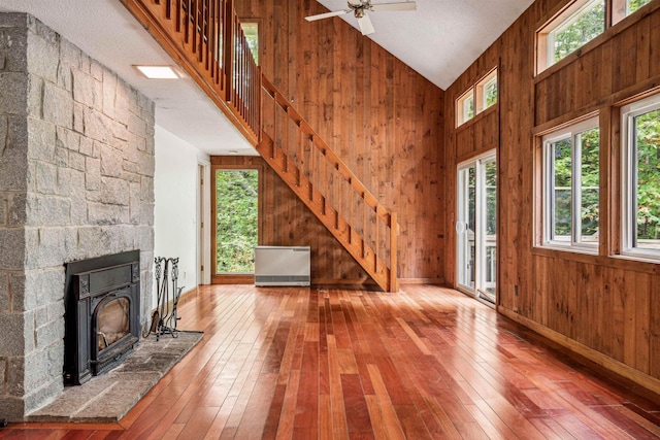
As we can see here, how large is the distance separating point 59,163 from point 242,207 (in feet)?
16.0

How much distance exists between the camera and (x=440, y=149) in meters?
7.63

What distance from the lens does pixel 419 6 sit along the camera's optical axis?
5.75 meters

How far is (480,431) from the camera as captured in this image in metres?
2.31

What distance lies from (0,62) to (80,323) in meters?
1.65

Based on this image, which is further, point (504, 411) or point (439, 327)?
point (439, 327)

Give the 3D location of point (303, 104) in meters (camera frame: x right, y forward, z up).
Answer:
(-0.47, 7.51, 2.06)

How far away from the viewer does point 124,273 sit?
3465mm

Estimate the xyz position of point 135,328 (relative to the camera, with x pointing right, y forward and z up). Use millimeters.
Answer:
(-1699, 3686, -946)

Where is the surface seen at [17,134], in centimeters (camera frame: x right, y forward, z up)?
(-177, 238, 48)

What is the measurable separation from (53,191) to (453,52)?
5739mm

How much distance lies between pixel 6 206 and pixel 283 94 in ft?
18.5

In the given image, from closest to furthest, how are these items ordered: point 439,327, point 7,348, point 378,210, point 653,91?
point 7,348 < point 653,91 < point 439,327 < point 378,210

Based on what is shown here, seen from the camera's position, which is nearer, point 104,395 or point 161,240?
point 104,395

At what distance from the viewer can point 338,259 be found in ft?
24.7

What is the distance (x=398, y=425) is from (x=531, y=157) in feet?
11.0

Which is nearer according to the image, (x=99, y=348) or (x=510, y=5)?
(x=99, y=348)

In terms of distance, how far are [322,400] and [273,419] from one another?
377 mm

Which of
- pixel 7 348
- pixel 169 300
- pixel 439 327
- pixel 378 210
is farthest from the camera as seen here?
pixel 378 210

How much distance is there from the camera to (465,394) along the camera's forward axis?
2.80 metres

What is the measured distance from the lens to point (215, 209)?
7.43 metres

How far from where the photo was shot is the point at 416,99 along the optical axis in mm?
7586

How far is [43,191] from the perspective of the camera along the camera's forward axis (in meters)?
2.51
